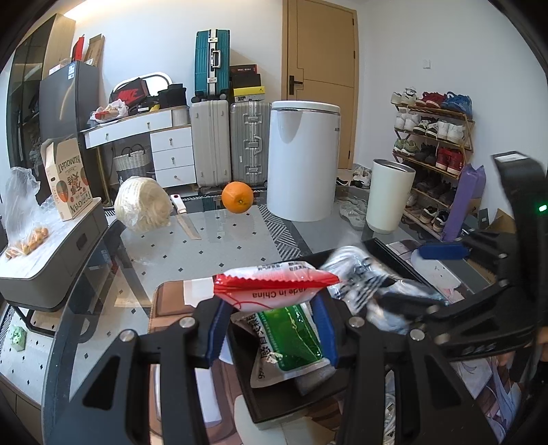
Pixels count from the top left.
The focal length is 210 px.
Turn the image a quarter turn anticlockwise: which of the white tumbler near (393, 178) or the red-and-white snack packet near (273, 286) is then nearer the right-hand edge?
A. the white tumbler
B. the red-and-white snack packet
B.

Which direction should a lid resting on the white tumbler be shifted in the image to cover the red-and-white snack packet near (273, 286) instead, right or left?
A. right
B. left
B.

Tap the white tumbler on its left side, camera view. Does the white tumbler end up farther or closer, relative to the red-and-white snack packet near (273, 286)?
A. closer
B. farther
B.

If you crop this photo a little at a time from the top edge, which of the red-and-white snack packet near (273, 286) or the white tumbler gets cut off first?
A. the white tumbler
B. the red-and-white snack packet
A.

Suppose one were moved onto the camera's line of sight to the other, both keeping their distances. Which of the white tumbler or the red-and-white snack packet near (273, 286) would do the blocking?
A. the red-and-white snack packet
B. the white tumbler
A.

